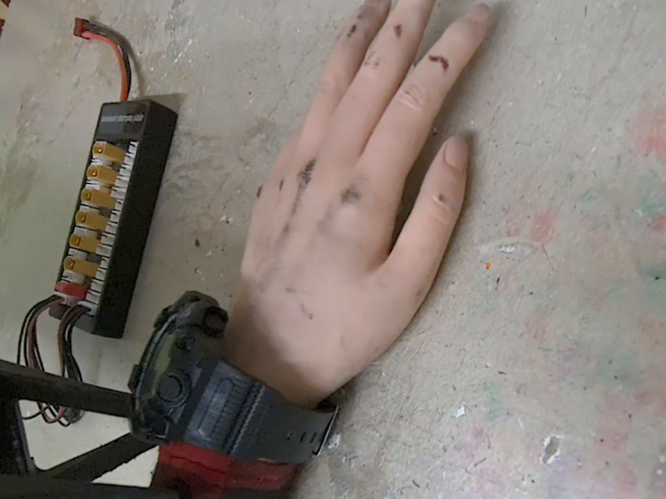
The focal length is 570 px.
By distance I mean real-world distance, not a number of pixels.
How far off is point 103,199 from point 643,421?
0.347 meters

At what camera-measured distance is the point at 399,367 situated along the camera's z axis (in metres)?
0.232

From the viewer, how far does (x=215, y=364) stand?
208 mm

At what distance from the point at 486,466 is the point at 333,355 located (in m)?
0.071

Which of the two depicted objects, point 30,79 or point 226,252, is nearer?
point 226,252

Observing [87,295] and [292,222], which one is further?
[87,295]

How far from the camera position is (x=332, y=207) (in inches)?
8.74

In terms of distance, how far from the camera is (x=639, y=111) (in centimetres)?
18.8

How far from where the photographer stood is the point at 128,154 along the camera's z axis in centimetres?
39.9

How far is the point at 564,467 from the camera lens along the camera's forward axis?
0.569 feet

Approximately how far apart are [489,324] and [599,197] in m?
0.058

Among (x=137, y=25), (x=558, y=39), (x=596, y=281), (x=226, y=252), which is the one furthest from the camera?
(x=137, y=25)

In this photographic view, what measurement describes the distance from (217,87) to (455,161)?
201 mm

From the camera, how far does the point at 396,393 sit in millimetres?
230

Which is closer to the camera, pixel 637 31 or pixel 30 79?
pixel 637 31

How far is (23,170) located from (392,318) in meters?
0.454

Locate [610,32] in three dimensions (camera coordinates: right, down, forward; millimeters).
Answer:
(101, -73, 204)

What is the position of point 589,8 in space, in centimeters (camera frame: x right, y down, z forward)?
(9.7, -8.3, 21.3)

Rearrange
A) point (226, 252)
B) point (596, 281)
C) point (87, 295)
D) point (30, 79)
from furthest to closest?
point (30, 79) > point (87, 295) > point (226, 252) > point (596, 281)

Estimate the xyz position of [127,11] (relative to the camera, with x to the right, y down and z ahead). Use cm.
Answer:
(-14.5, -16.1, 49.4)

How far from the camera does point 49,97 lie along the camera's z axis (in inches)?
22.26

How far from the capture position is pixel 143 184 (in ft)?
1.291

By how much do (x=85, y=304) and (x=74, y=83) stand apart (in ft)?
0.708
